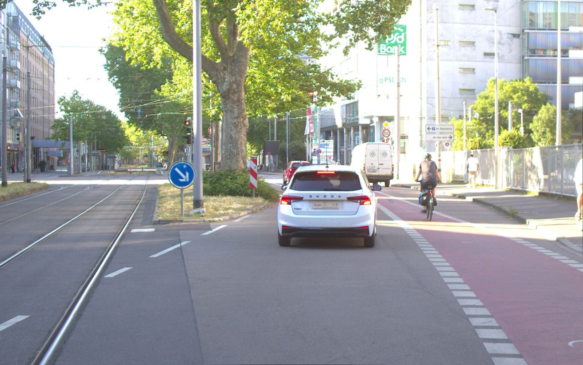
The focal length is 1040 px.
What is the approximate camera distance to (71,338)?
29.4ft

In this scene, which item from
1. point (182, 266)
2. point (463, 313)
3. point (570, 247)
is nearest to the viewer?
point (463, 313)

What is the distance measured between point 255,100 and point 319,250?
28880 mm

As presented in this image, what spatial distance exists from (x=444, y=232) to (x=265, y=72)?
22274 mm

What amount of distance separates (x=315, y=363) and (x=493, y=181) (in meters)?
49.6

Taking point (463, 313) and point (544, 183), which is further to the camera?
point (544, 183)

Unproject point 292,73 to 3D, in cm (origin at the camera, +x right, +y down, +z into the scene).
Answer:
(13, -456, 4526)

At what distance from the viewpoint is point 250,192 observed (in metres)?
36.3

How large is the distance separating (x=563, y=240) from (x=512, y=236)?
130 cm

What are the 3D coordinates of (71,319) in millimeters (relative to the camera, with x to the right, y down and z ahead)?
(-2124, 1358, 10152)

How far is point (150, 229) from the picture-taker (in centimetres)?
2296

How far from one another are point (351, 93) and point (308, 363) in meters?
39.9

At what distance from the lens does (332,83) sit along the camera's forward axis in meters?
48.3

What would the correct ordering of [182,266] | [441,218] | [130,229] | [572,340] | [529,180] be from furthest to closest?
1. [529,180]
2. [441,218]
3. [130,229]
4. [182,266]
5. [572,340]

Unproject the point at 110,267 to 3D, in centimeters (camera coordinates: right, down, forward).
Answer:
(-264, 129, 1529)

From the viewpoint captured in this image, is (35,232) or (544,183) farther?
(544,183)

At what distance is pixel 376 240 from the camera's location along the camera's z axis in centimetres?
1770

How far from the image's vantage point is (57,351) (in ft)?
28.3

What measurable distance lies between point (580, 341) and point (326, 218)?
28.1ft

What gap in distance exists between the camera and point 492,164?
57.3 meters

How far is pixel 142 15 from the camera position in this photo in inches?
2200

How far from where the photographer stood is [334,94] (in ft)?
162

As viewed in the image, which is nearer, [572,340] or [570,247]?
[572,340]
